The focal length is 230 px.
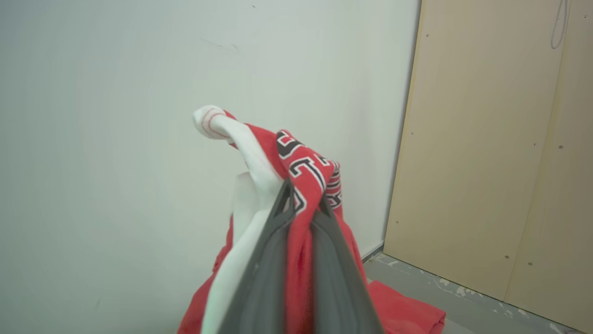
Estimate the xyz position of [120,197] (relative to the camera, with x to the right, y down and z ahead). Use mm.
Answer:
(-324, 40, 400)

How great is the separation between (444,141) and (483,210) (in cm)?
36.3

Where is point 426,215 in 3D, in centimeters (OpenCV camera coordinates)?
(67.8, 20.8, 116.5)

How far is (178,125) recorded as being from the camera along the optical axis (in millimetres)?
447

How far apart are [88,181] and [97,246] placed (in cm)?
11.8

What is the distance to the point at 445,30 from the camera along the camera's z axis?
1.008 meters

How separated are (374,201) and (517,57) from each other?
2.743ft

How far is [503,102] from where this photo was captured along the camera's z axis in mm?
904

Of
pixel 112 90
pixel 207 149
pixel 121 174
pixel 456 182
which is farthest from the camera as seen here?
pixel 456 182

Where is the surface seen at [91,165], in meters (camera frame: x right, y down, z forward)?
(-0.347, -0.017, 0.362)

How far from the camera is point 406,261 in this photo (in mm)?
1254

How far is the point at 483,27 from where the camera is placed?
3.003ft

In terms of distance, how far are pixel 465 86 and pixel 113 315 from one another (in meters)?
1.428

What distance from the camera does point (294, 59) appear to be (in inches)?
23.65

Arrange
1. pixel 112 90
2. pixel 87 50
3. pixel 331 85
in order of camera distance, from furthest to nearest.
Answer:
pixel 331 85 > pixel 112 90 > pixel 87 50

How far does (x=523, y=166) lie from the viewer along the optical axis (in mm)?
888

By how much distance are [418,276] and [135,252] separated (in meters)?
1.241

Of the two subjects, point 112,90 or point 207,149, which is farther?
point 207,149

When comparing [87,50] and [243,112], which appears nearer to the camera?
[87,50]

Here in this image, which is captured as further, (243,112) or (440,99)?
(440,99)

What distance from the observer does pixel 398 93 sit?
111.0 cm

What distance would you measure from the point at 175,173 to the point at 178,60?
0.724 feet

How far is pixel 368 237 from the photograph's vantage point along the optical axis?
115.8 cm
